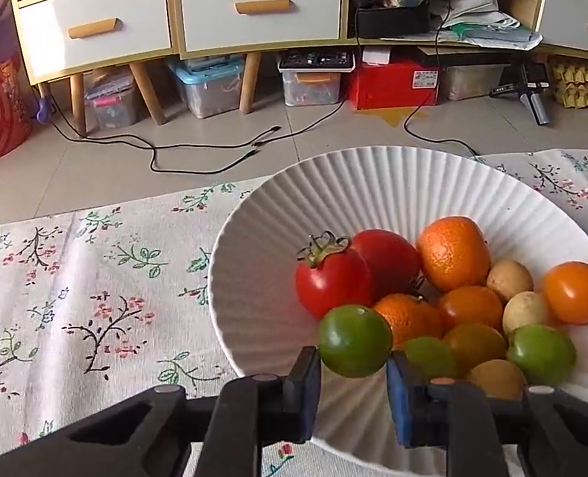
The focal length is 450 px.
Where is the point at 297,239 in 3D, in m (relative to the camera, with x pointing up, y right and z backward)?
(0.000, 0.002, -0.241)

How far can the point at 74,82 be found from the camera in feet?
3.211

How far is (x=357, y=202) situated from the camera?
10.40 inches

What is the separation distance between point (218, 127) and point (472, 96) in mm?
707

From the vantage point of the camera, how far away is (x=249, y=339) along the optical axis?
181mm

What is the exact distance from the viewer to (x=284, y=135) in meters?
1.032

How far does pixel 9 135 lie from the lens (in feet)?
3.448

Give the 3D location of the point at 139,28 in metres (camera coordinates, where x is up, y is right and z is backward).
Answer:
(0.473, -0.360, -0.895)

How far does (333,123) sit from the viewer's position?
1.064m

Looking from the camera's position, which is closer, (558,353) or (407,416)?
(407,416)

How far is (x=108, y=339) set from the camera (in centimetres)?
22.6

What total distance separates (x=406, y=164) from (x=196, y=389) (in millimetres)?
183

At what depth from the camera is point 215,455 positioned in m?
0.070

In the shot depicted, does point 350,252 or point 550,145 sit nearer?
point 350,252

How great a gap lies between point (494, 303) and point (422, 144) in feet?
2.812

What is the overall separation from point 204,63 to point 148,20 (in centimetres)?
20.6
